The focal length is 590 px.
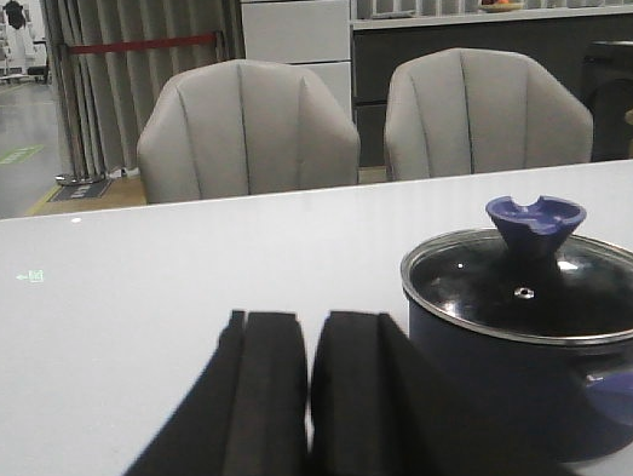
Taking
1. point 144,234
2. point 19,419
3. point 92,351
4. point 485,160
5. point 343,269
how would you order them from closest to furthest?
point 19,419 → point 92,351 → point 343,269 → point 144,234 → point 485,160

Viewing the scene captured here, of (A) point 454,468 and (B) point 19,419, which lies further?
(B) point 19,419

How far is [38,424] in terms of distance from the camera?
0.425m

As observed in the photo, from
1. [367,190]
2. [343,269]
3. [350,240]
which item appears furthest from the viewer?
[367,190]

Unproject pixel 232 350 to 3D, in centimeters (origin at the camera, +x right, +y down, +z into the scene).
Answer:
(-1.4, 1.9, 9.9)

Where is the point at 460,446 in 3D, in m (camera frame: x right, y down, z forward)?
(0.018, 0.026, 0.077)

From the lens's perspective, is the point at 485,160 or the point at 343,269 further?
the point at 485,160

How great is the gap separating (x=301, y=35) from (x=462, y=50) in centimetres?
186.8

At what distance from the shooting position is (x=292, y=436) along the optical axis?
83mm

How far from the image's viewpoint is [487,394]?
357 millimetres

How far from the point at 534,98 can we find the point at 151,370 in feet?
3.887

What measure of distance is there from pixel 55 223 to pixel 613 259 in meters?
0.704

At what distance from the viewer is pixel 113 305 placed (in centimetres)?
58.9

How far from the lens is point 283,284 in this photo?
0.616m

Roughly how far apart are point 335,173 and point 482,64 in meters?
0.454

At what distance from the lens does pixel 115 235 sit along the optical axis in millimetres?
772

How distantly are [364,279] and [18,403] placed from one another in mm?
330

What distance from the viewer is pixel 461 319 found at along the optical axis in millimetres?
350

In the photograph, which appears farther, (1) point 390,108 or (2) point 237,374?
(1) point 390,108

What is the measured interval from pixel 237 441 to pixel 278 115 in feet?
4.328

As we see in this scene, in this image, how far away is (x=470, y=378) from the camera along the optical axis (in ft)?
1.181

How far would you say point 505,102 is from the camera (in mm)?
1402

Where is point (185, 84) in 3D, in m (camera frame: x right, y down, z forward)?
(-0.294, -0.345, 1.323)
